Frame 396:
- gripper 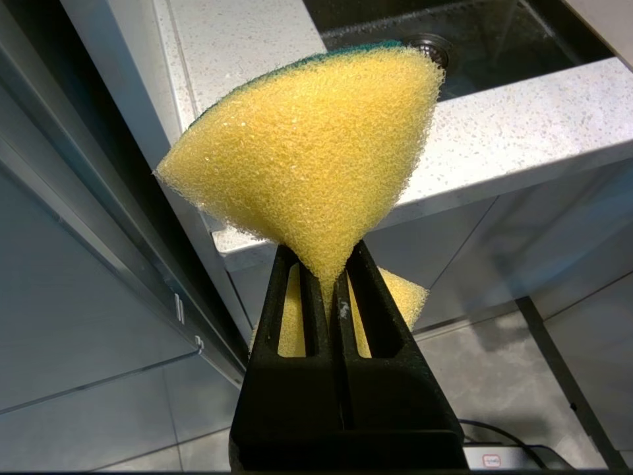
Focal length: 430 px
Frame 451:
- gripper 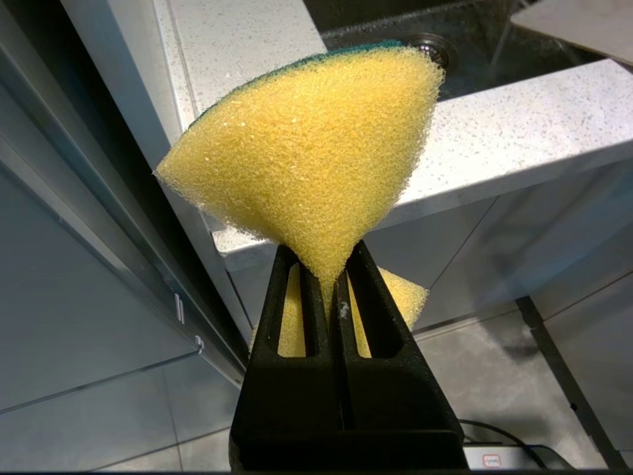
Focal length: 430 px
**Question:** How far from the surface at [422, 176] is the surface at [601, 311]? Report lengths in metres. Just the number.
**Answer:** 0.712

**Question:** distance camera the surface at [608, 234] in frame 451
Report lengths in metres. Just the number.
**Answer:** 0.785

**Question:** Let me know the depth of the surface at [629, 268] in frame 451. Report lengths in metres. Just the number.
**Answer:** 0.799

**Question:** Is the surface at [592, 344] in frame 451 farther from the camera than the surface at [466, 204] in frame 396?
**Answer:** Yep.

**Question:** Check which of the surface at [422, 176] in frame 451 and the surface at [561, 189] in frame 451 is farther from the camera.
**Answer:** surface at [561, 189] in frame 451

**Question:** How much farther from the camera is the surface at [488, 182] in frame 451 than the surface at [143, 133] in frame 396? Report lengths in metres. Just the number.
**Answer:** 0.163

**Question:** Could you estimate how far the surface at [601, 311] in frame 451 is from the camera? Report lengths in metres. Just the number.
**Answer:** 0.888

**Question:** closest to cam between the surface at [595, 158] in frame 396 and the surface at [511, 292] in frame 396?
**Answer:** surface at [595, 158] in frame 396

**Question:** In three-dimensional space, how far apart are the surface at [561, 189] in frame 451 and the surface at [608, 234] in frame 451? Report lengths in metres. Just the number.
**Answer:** 0.372

